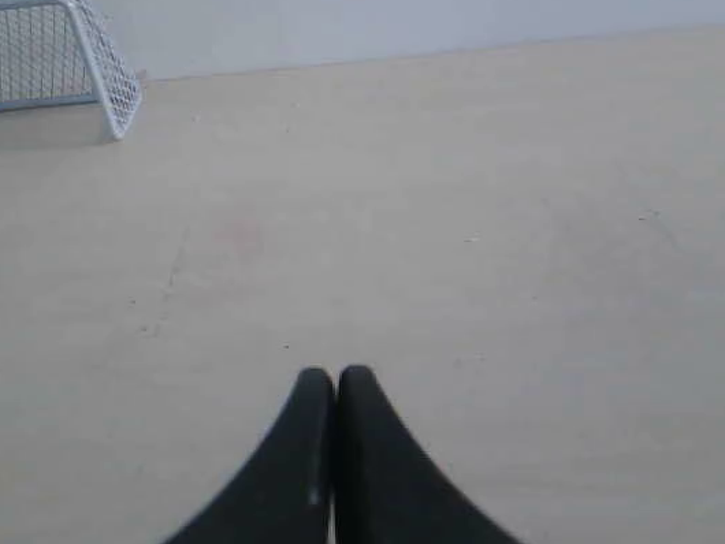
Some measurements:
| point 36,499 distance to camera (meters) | 0.309 |
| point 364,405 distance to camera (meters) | 0.101 |
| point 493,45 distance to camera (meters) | 0.648 |
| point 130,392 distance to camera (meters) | 0.352 |
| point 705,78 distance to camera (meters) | 0.563 |
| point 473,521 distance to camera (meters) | 0.074 |
